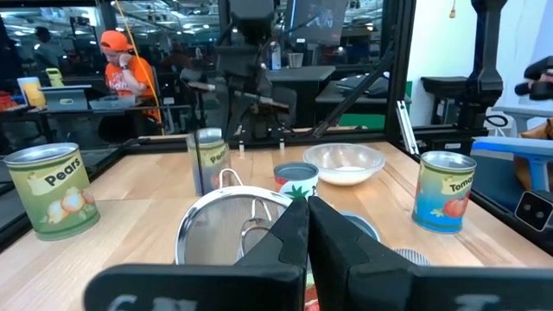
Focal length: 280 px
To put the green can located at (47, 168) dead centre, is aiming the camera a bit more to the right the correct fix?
No.
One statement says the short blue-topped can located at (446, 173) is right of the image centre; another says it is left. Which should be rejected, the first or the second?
The second.
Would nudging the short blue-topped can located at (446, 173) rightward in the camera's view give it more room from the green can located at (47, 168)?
Yes.
